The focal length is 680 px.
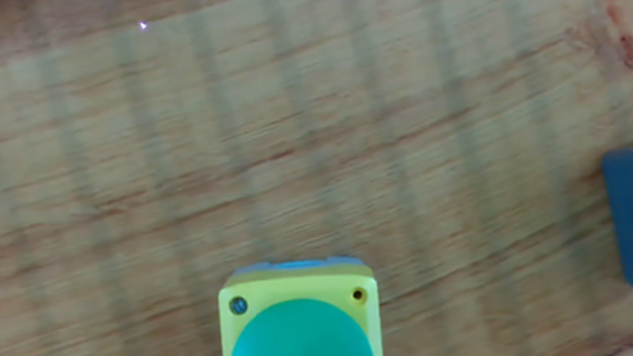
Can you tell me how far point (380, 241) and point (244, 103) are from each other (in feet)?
0.337

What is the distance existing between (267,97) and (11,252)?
15.7cm

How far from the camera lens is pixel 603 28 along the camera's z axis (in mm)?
365

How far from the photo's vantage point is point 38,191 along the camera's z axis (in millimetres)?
359

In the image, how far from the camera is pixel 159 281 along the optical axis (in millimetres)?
361

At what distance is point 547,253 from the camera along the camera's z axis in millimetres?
367

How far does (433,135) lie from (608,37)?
0.104 metres

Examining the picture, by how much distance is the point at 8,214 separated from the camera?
358mm

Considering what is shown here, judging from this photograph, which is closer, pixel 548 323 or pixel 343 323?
pixel 343 323

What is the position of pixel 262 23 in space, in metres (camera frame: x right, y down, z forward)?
(-0.028, -0.080, 0.361)

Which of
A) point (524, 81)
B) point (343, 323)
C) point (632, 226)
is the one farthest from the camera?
point (524, 81)

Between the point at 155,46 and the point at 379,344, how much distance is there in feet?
0.625

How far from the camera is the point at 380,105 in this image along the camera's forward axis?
363 millimetres

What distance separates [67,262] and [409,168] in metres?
0.188

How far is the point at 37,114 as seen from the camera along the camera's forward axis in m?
0.358

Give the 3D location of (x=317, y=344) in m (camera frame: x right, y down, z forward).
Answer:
(0.000, 0.068, 0.278)

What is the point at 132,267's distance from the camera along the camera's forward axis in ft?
1.183

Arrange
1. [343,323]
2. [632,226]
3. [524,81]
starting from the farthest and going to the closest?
[524,81], [632,226], [343,323]

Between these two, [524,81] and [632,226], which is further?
[524,81]

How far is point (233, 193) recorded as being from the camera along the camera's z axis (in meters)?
0.362

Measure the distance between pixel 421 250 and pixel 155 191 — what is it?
145mm

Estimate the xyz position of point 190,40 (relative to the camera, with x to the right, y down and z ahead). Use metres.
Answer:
(-0.066, -0.072, 0.360)

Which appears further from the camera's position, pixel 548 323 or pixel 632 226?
pixel 548 323
